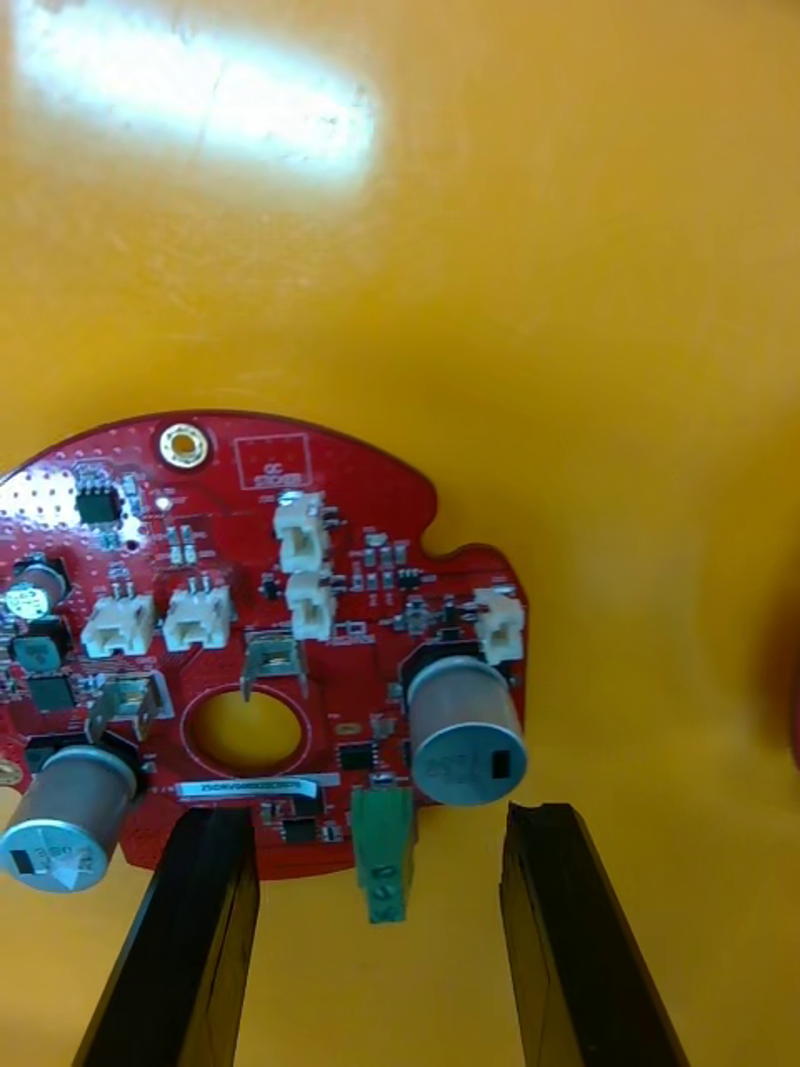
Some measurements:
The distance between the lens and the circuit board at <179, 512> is 0.092 meters.
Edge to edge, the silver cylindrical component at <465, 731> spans 0.015 meters.
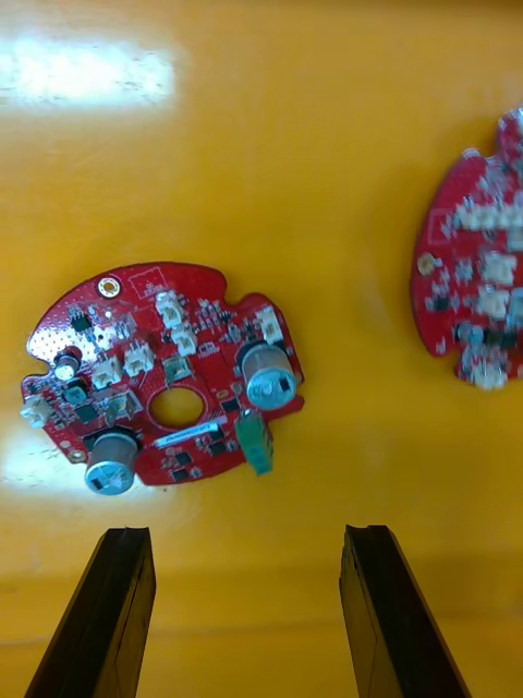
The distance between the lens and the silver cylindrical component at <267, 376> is 0.131 meters.
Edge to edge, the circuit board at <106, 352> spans 0.086 meters.
